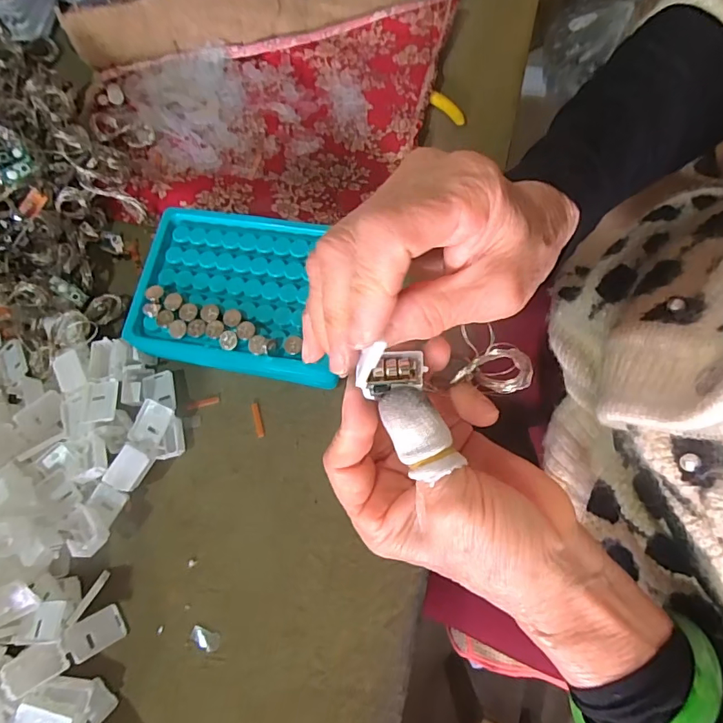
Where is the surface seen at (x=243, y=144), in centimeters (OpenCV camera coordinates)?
(-9.0, -16.5, 35.4)

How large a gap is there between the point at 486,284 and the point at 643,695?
18.4cm

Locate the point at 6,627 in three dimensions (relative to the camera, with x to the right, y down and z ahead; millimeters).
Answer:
(-184, 138, 241)

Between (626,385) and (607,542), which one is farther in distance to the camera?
(607,542)

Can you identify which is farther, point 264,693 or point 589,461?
point 589,461

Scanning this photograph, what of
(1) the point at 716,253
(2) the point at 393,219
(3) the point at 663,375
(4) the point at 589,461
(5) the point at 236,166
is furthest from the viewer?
(5) the point at 236,166

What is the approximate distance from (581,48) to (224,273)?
1302 mm

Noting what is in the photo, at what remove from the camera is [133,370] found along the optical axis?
11.80 inches

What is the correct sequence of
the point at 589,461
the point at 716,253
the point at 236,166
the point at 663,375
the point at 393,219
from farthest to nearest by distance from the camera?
the point at 236,166 > the point at 589,461 > the point at 716,253 > the point at 663,375 > the point at 393,219

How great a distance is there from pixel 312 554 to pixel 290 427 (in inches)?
3.01

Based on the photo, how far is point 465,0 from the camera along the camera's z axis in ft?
1.295

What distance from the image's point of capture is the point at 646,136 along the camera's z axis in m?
0.244

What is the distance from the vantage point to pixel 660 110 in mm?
239

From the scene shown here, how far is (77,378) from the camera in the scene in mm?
288

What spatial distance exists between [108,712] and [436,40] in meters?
0.495

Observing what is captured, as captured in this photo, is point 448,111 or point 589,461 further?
point 448,111

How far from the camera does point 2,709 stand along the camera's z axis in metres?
0.236

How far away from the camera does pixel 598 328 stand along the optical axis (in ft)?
1.016

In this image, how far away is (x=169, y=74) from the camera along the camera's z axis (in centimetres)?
36.9

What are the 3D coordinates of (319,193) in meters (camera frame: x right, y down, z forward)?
(-0.030, -0.121, 0.336)

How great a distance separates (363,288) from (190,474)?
0.638 feet

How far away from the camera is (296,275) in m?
0.293

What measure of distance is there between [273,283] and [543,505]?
19.7 cm
